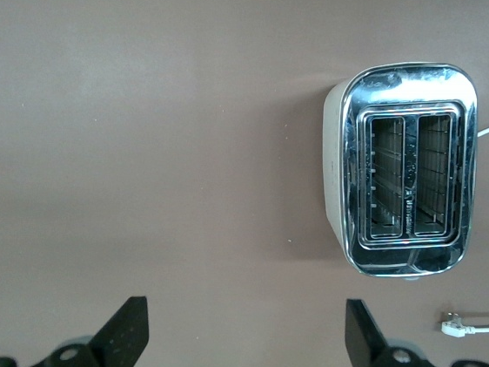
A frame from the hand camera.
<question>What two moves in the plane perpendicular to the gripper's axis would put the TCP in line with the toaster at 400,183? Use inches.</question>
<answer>Right by 6.3 in, up by 1.3 in.</answer>
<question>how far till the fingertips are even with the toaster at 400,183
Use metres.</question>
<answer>0.225 m.</answer>
